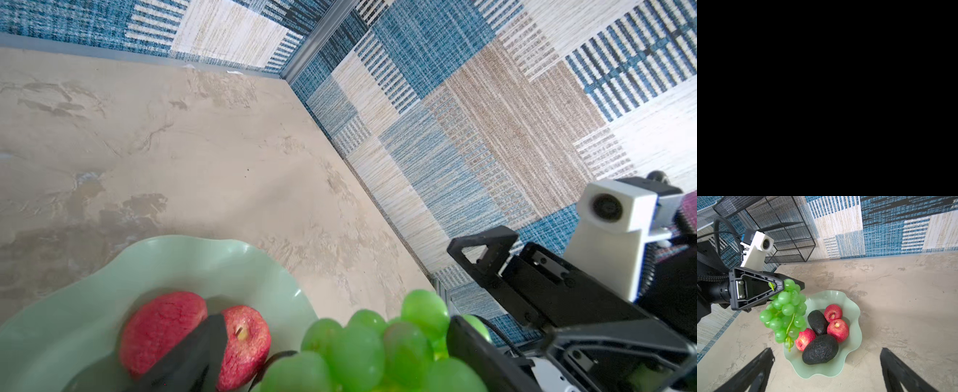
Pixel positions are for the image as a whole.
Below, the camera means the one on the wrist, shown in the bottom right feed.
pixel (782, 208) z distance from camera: 19.7 inches
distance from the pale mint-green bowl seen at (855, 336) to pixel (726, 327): 27.6 inches
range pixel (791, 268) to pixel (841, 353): 22.7 inches
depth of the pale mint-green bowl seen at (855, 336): 10.2 inches
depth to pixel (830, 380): 10.7 inches
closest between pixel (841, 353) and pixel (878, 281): Pixel (841, 353)
